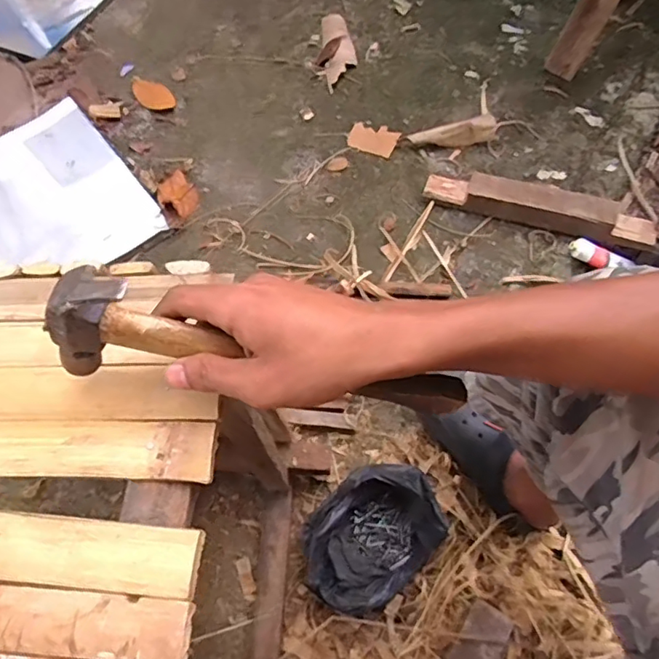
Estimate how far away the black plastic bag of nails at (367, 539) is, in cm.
74.8
